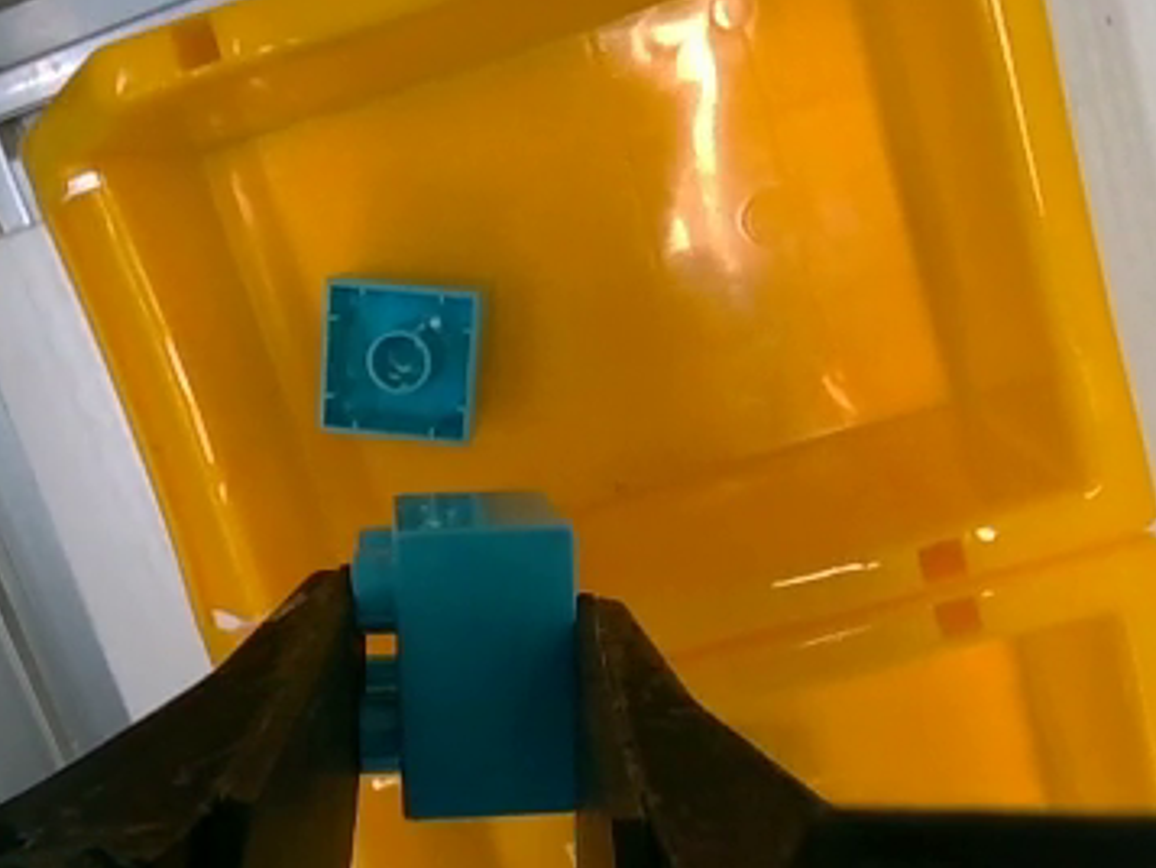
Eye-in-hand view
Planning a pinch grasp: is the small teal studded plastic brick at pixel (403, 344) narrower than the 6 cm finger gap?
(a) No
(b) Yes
b
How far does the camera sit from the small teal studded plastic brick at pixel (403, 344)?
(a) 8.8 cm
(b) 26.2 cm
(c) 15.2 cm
b
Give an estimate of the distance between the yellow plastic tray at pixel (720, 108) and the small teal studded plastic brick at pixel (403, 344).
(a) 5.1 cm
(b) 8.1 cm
b
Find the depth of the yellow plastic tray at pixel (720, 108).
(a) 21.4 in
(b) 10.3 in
b
